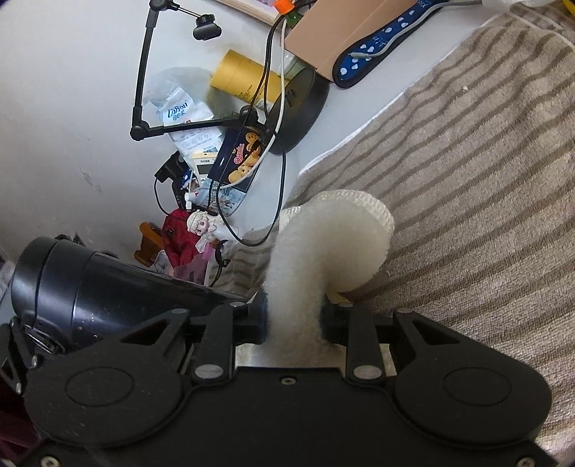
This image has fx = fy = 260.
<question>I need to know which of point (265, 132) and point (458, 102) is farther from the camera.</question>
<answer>Point (265, 132).</answer>
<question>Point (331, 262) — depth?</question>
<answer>4.3 in.</answer>
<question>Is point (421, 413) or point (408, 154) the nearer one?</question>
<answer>Point (421, 413).</answer>
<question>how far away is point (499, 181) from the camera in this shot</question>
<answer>4.2 in.</answer>
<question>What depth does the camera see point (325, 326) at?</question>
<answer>3.6 in.</answer>
